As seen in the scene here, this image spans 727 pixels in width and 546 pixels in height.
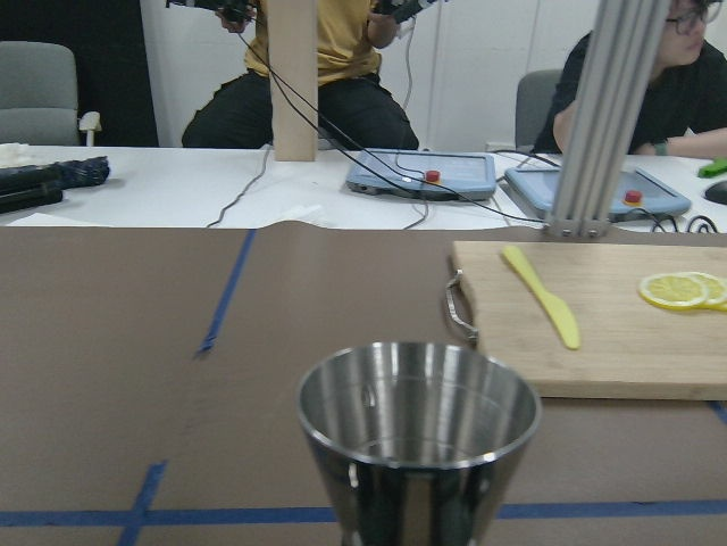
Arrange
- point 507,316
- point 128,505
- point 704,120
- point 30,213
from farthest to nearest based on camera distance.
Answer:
point 704,120, point 30,213, point 507,316, point 128,505

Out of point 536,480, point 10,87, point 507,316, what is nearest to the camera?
point 536,480

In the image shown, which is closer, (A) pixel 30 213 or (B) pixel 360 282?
(B) pixel 360 282

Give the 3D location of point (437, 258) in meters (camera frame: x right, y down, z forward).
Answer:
(0.083, -0.019, 0.593)

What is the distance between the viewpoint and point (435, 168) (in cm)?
110.1

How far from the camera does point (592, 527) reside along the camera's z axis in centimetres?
30.7

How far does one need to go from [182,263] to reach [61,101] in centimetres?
194.8

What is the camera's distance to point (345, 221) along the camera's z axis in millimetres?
932

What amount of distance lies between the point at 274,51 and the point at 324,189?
31.9 centimetres

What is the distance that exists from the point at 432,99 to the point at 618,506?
231.6cm

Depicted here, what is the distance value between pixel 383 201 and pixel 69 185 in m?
0.606

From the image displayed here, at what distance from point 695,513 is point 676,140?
127.0 centimetres

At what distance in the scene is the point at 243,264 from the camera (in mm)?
573

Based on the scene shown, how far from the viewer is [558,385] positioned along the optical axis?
15.49 inches

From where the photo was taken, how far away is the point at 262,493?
1.061ft

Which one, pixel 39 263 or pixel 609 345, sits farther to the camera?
pixel 39 263

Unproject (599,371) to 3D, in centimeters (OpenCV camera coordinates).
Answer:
(17.9, 7.3, 40.3)

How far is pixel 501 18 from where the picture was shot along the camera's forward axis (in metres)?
2.279

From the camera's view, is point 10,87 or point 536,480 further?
point 10,87

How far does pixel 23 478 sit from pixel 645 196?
1.032 meters

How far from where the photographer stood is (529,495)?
0.325m

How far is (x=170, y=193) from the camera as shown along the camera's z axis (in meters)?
1.025

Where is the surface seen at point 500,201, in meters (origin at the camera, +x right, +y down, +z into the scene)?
(0.264, -0.144, 1.026)
